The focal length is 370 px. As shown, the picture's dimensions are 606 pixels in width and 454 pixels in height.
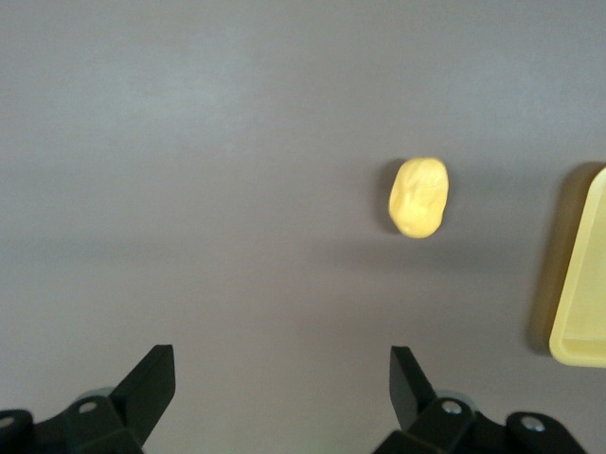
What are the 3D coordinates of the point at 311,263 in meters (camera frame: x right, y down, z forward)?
(0.006, 0.040, 0.452)

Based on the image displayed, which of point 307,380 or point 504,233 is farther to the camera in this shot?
point 307,380

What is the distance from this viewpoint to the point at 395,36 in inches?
15.28

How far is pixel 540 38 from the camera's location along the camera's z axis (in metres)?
0.385

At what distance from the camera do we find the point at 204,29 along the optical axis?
0.391 meters

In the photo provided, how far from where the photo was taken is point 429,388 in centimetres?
11.8

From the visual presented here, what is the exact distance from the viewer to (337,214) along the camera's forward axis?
1.432ft

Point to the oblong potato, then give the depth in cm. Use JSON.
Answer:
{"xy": [419, 197], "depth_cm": 37.7}

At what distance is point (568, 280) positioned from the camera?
1.412ft

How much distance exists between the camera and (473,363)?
47.7 centimetres

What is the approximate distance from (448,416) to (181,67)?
419mm

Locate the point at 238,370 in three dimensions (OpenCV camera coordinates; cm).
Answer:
(-9.1, 18.8, 49.2)

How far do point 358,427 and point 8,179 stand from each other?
1.807 feet

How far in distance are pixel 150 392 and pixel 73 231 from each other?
405 mm

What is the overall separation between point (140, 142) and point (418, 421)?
0.421 metres

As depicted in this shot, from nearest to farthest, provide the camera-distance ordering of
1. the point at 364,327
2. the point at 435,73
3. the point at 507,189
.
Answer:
the point at 435,73 < the point at 507,189 < the point at 364,327

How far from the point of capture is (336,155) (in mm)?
420

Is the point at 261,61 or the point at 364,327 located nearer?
the point at 261,61
